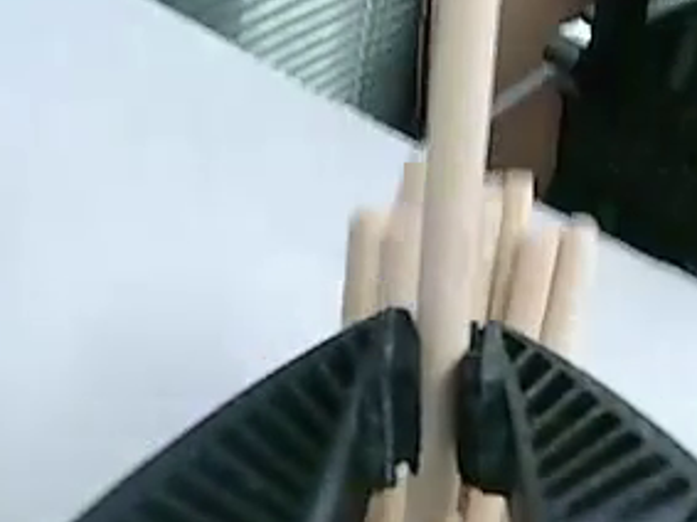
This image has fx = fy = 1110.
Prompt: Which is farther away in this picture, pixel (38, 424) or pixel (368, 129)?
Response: pixel (368, 129)

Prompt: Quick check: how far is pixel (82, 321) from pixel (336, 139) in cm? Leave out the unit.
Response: 14.6

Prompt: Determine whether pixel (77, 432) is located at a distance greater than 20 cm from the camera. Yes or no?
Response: Yes

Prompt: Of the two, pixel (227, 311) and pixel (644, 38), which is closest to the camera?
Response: pixel (227, 311)

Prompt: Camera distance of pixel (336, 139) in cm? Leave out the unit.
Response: 48.9

